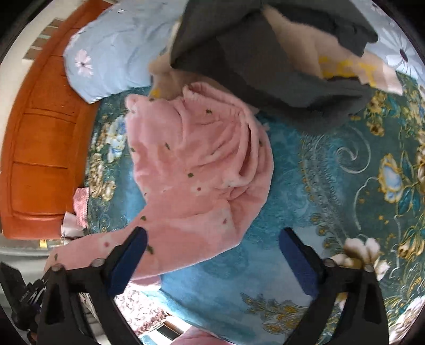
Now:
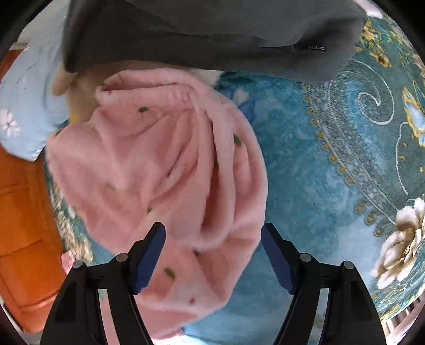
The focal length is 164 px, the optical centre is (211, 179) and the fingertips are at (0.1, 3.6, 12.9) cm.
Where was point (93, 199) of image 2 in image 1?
[150, 149]
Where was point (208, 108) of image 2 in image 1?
[249, 123]
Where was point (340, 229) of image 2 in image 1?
[297, 228]
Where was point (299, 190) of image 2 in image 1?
[277, 190]
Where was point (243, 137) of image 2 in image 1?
[265, 146]
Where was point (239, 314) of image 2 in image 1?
[208, 274]
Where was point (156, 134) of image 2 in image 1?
[212, 128]
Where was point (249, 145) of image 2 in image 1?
[266, 152]
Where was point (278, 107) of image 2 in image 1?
[282, 141]
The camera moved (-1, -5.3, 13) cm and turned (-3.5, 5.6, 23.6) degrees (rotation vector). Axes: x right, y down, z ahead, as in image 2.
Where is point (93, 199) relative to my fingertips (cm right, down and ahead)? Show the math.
Same point in image 1: (150, 149)
Lens distortion: too large to triangulate
Depth by eye: about 21.1 cm
Right of the camera: about -19.0 cm
Down from the camera: about 3.1 cm
From the fingertips = (right, down, depth) - fingertips = (-19.0, 3.1, 21.1) - (0.1, 3.6, 12.9) = (-19.1, -0.5, 8.2) cm
Would closing now pinch that exact spot? no
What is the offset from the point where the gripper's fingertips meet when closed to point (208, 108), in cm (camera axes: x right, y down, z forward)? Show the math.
Same point in image 1: (249, 123)
Lens distortion: small
Without the rotation = (249, 123) rotated by (3.5, -5.6, -23.6) degrees = (206, 105)
Parallax in y = 105 - 108 = -3 px, too small to triangulate
Depth by eye: about 15.3 cm
Right of the camera: about -0.4 cm
Down from the camera: about -7.2 cm
From the fingertips = (right, down, depth) - fingertips = (-0.4, -7.2, 15.3) - (0.1, 3.6, 12.9) = (-0.5, -10.8, 2.4) cm
Would closing now pinch that exact spot? no
